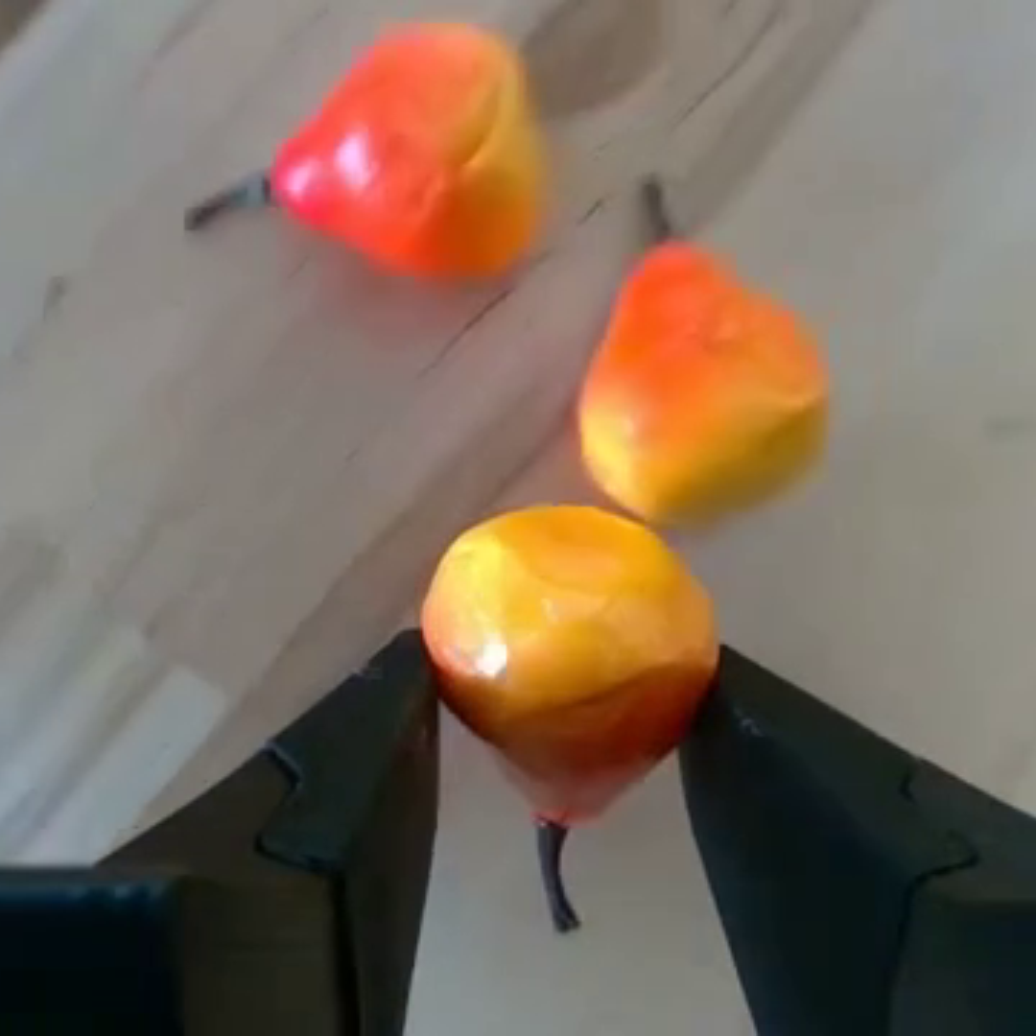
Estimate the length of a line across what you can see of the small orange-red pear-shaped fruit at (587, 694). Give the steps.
Real size ≈ 2.5 cm
Edge pixels: (487, 745), (711, 633)
Size in the image = sqrt((711 - 487)^2 + (745 - 633)^2) = 250 px
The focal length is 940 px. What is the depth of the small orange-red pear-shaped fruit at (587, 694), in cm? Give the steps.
Distance = focal length * real size / size in the image = 940 * 2.5 / 250 = 9.4 cm
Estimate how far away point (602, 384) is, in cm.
11.7
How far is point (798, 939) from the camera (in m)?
0.073
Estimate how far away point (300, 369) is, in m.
0.131
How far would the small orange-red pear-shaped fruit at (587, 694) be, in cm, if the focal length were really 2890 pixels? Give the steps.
Distance = focal length * real size / size in the image = 2890 * 2.5 / 250 = 28.9 cm
